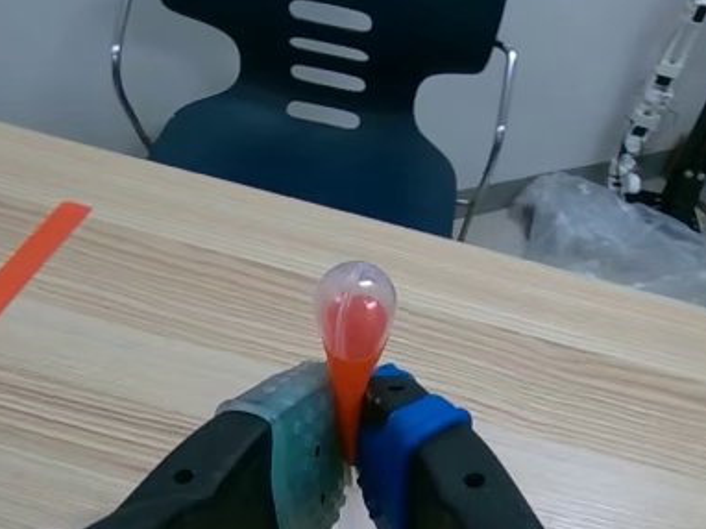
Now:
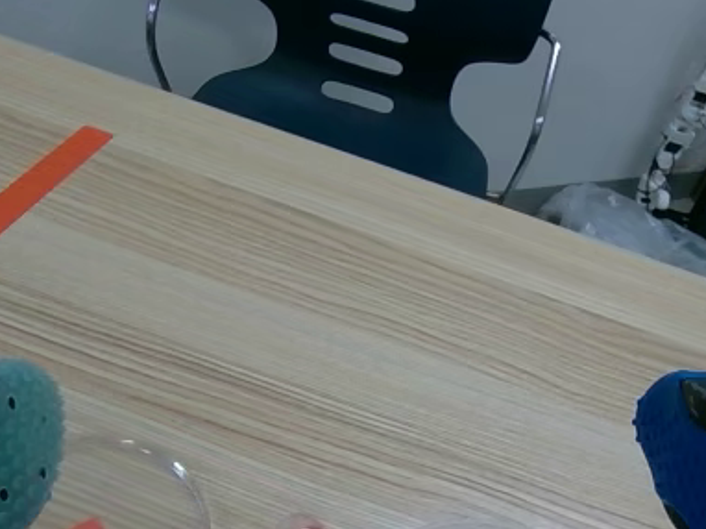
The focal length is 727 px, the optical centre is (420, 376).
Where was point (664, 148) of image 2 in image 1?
[631, 132]
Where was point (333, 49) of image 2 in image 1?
[295, 70]
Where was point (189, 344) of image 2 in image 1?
[179, 411]
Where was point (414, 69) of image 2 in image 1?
[377, 84]
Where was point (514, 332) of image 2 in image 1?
[479, 368]
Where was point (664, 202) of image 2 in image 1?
[635, 186]
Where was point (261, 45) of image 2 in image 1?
[225, 73]
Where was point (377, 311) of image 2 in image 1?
hidden
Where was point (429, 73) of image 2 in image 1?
[391, 87]
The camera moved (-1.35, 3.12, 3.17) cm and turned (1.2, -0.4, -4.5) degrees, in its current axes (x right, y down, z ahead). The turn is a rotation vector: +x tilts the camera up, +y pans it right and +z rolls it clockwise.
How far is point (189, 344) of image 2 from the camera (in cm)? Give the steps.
In image 1: (179, 411)
Lens distortion: small
Corrected for the turn = (179, 411) rotated by (-1.2, 0.4, 4.5) degrees = (182, 407)
Parallax in y = 407 - 344 = 63 px
Pixels from centre = 407 - 376 = 31 px
Depth = (focal length · move down - pixels from centre · move ahead) / parallax = (727 · 3.12 - 31 · 3.17) / 63 = (2268.24 - 98.27) / 63 = 2169.97 / 63 = 34.4 cm
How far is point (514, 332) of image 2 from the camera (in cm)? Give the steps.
In image 1: (479, 368)
Lens distortion: small
Corrected for the turn = (479, 368) rotated by (-1.2, 0.4, 4.5) degrees = (484, 388)
Parallax in y = 388 - 332 = 56 px
Pixels from centre = 388 - 376 = 12 px
Depth = (focal length · move down - pixels from centre · move ahead) / parallax = (727 · 3.12 - 12 · 3.17) / 56 = (2268.24 - 38.04) / 56 = 2230.2 / 56 = 39.8 cm
